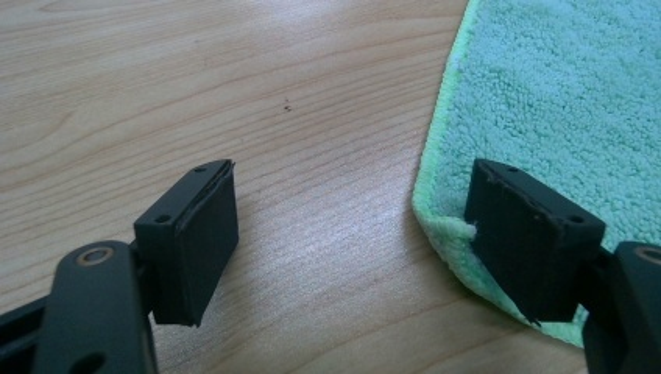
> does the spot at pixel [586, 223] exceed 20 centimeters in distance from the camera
No
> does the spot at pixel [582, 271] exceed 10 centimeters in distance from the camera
No
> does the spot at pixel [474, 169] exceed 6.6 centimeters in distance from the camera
Yes
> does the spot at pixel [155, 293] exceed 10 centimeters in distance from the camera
No
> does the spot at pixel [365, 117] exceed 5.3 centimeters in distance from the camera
Yes
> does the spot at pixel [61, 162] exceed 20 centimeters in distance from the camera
No
